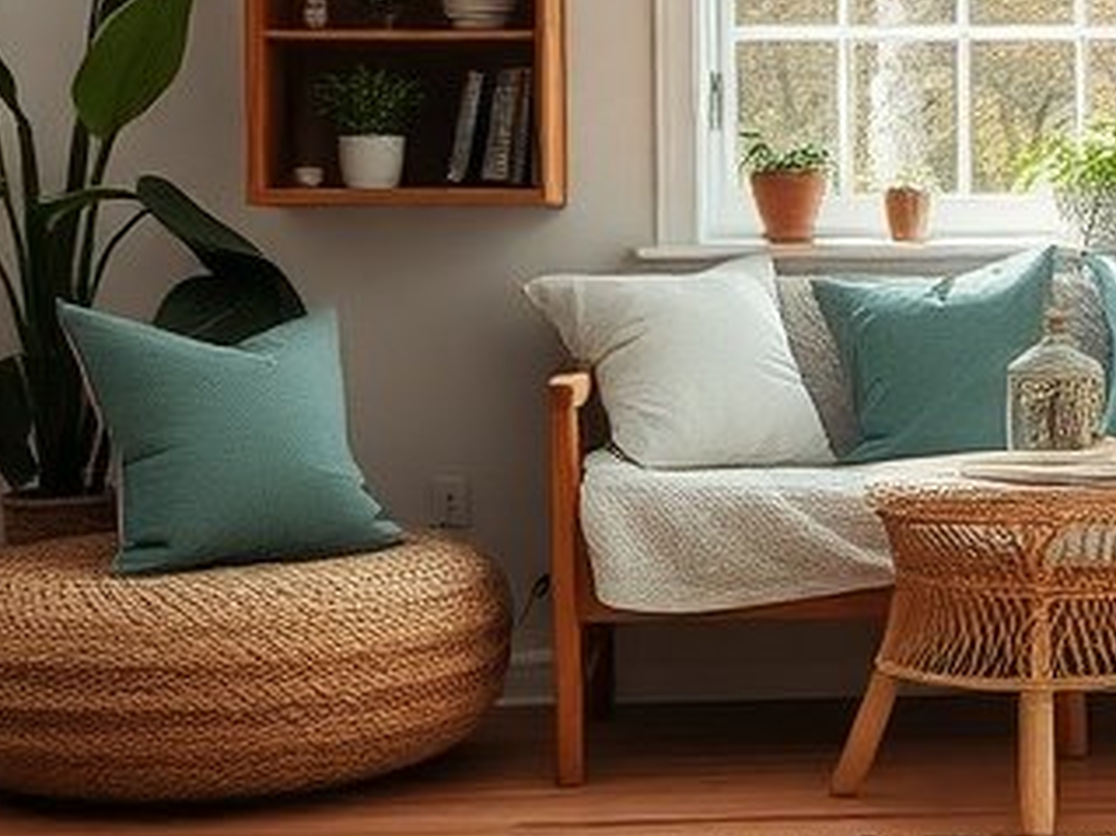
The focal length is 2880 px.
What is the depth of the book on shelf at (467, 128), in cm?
523.0
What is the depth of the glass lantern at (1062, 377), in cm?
461.3
